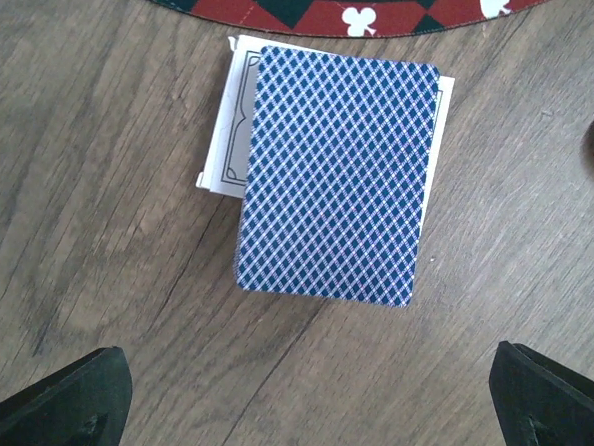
How far away does the point at (377, 232) sit from the point where this was shot? -> roughly 5.4 inches
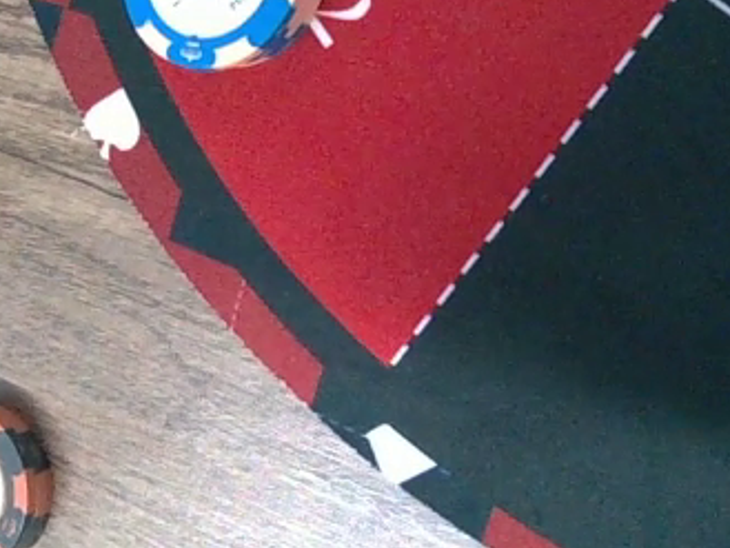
How far away does the point at (234, 54) sit from the point where this was shot? -> roughly 6.5 inches
